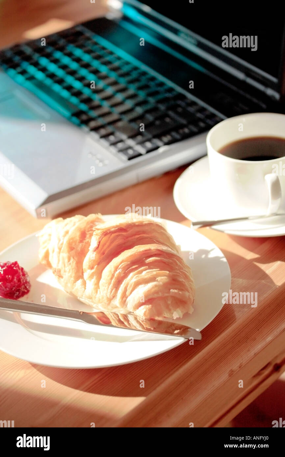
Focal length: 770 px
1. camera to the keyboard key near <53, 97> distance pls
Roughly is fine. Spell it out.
Thirty-five inches
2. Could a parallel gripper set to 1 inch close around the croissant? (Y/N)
N
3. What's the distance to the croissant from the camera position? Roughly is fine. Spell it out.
Twenty-four inches
